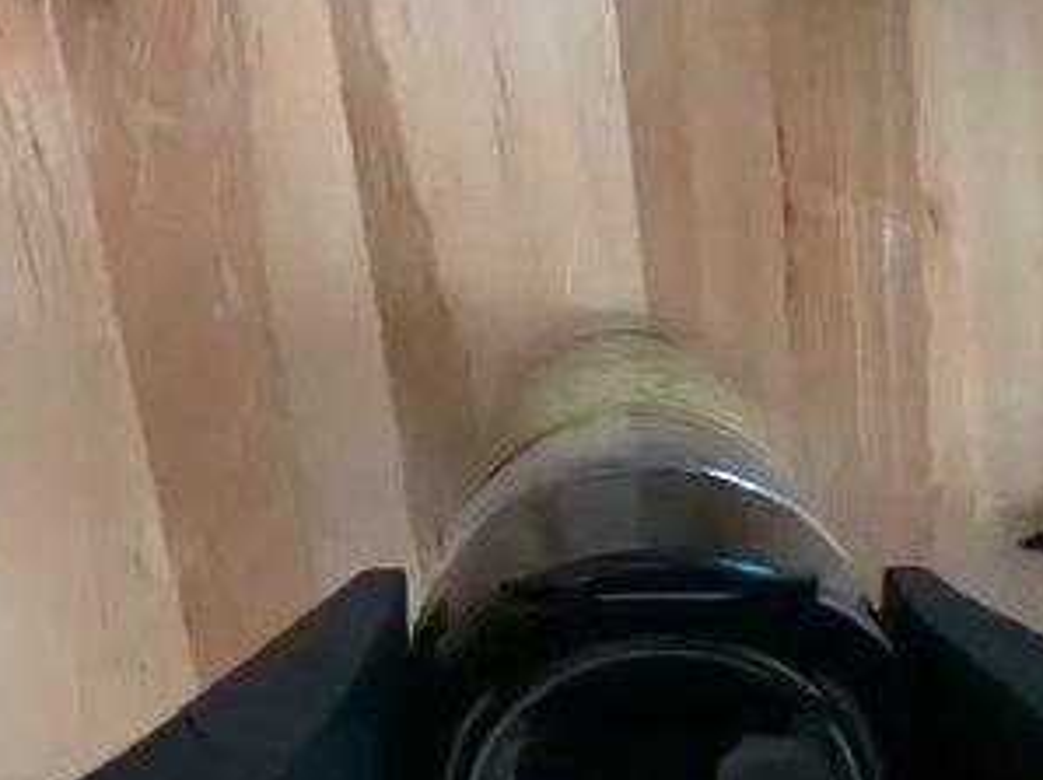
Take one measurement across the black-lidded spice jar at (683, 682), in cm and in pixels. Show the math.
Actual size: about 3.7 cm
Endpoints: (411, 682), (897, 682)
Apparent size = 897 - 411 = 486 px
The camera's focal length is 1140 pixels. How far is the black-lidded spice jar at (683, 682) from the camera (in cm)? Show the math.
Distance = focal length * actual size / apparent size = 1140 * 3.7 / 486 = 8.7 cm
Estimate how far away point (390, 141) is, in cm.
17.9
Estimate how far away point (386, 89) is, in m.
0.18
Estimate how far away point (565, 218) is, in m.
0.18
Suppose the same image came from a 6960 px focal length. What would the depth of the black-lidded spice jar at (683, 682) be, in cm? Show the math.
Distance = focal length * actual size / apparent size = 6960 * 3.7 / 486 = 53.0 cm
